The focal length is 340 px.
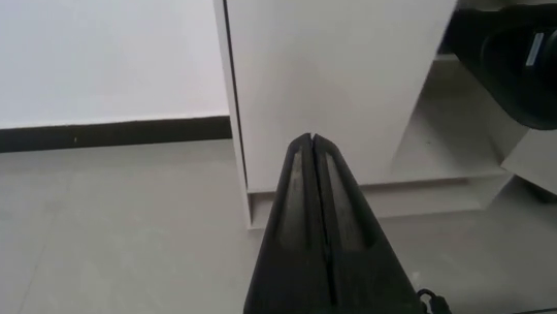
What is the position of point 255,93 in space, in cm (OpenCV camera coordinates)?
(-2.7, -7.4, 39.3)

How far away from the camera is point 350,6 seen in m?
0.327

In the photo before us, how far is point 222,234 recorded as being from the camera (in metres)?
0.638

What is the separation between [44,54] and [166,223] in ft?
1.220

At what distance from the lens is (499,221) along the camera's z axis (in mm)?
674

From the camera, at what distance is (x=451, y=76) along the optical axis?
0.696m

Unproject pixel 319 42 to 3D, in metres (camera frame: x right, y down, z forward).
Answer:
(0.043, -0.120, 0.353)

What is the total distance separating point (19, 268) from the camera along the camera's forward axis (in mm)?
593

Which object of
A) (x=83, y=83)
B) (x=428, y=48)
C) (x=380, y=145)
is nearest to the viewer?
(x=428, y=48)

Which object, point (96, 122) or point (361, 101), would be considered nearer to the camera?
point (361, 101)

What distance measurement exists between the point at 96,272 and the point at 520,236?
2.660ft

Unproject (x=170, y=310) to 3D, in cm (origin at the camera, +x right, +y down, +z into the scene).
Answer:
(-17.9, 25.5, 55.5)

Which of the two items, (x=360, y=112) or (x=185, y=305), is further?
(x=185, y=305)

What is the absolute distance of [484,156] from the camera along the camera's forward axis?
0.590m

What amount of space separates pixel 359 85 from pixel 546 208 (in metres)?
0.588

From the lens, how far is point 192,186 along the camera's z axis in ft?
2.291

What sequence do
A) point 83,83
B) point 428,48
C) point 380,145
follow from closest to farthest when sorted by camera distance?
point 428,48, point 380,145, point 83,83

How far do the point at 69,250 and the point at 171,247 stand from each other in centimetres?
18.5

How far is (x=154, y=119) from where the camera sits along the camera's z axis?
2.353ft

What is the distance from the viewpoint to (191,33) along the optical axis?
593mm

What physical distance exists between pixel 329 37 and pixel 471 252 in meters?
0.526

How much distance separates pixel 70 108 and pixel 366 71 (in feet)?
1.975

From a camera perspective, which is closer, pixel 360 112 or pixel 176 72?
pixel 360 112
